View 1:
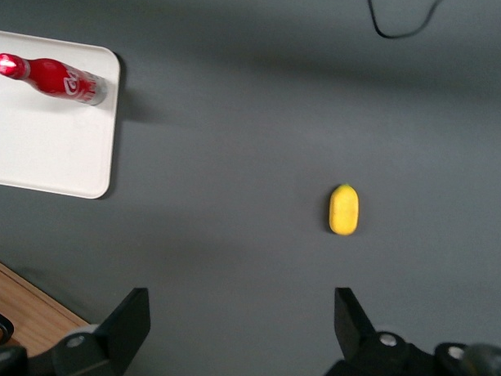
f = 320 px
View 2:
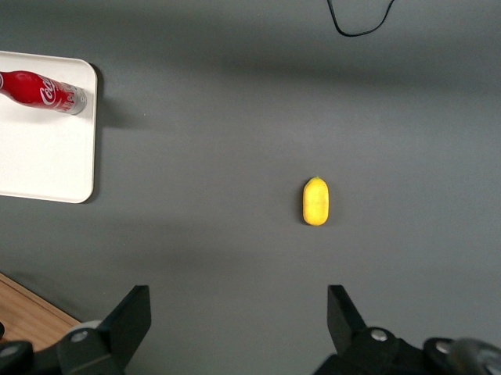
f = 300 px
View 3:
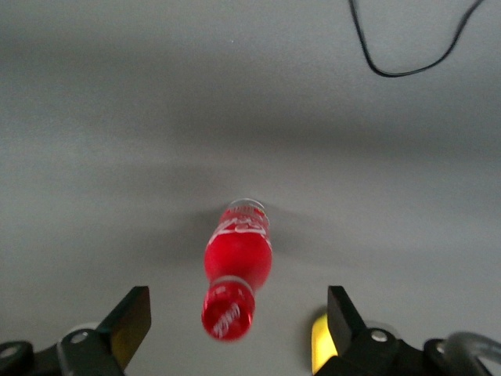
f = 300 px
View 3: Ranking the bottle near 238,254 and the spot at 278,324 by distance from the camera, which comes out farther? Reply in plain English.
It would be the spot at 278,324.

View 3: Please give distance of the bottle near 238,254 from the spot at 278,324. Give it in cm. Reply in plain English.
It's about 20.0cm.

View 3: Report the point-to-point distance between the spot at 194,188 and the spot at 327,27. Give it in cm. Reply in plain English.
approx 21.6cm

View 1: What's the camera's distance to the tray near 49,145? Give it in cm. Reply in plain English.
That's 57.7cm.

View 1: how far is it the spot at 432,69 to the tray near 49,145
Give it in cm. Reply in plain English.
~69.1cm

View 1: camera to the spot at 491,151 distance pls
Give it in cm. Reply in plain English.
The depth is 54.0cm.

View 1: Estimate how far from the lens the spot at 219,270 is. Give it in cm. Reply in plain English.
Its depth is about 59.5cm.

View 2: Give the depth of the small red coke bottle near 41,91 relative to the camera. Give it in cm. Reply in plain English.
Around 45.4cm.

